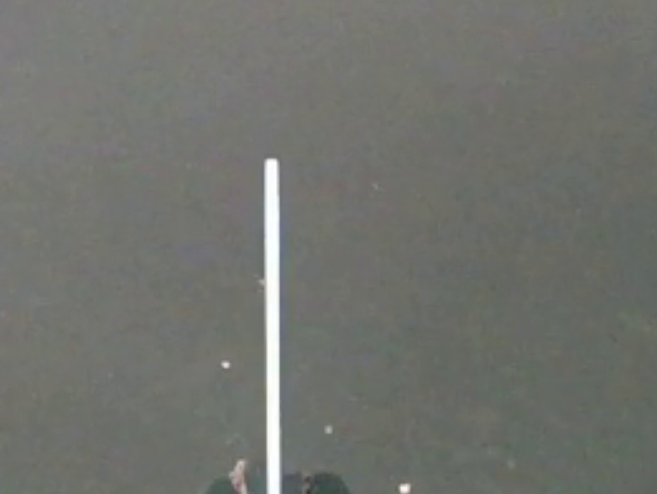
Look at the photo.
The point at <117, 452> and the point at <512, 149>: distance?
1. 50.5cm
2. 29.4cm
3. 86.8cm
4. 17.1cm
4
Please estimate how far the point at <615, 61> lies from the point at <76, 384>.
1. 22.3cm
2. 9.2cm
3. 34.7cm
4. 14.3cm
1
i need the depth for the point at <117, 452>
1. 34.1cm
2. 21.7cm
1
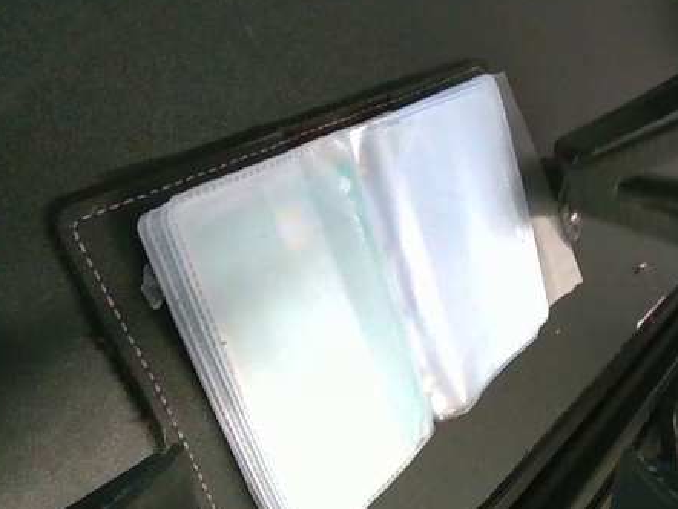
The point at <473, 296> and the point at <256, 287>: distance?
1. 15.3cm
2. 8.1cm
2
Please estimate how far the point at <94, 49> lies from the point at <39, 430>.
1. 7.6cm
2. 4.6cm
1
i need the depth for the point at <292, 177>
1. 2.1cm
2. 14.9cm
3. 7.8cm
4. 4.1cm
2
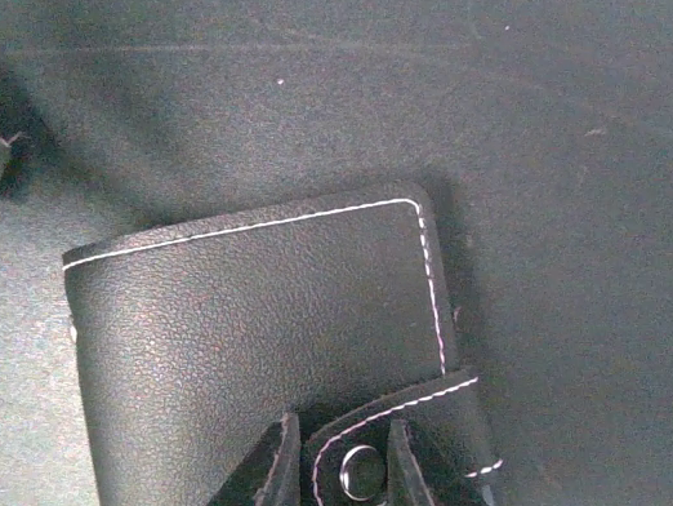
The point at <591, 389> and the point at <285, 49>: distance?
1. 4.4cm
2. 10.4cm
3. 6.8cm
2
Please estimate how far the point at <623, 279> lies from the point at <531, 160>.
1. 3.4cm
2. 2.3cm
1
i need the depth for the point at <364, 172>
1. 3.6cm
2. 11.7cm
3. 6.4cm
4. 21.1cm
2
